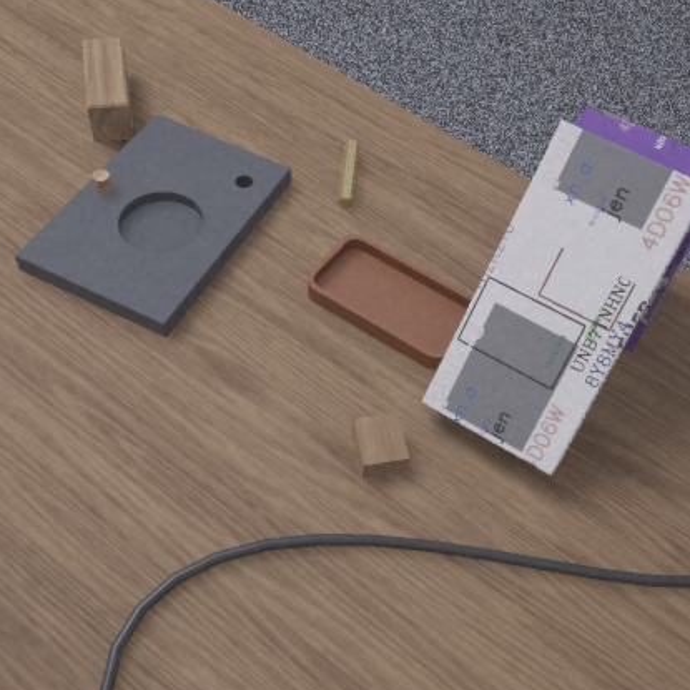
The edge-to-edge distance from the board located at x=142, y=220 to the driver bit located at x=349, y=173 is 0.029 m.
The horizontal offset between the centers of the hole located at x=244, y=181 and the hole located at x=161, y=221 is 0.055 m.
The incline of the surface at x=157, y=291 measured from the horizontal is 0°.
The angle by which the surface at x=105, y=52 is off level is 0°.
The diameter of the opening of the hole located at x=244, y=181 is 0.010 m.
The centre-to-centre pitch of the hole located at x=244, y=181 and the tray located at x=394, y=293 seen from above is 0.115 m.
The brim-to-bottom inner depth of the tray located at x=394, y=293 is 0.008 m.
